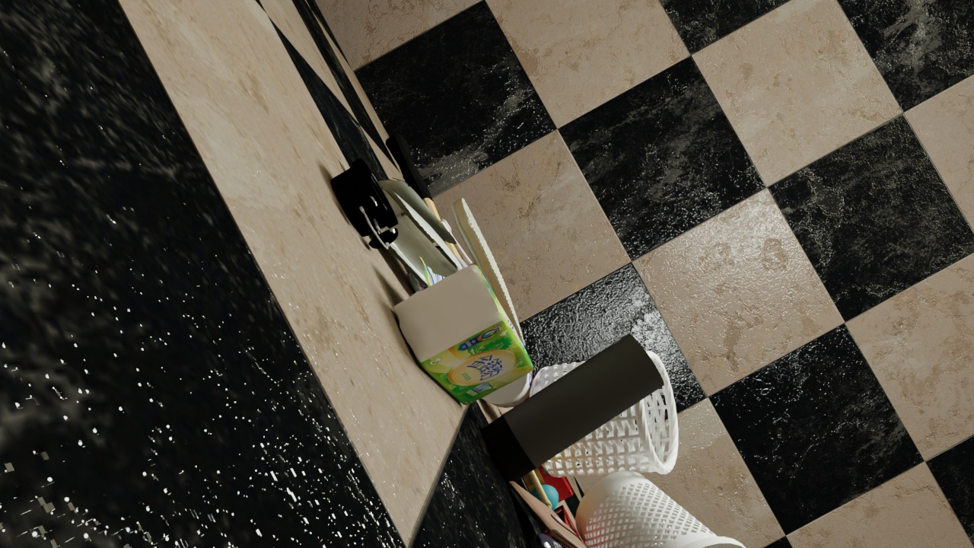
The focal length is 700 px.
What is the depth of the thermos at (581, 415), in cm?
92.9
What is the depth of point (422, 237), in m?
0.94
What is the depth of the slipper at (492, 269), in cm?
104.5
